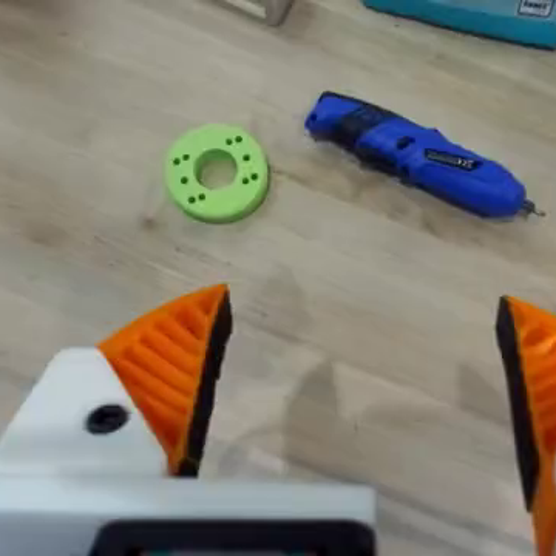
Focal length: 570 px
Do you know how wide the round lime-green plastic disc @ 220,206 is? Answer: 89 millimetres.
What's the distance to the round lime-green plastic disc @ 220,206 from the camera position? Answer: 489 millimetres.
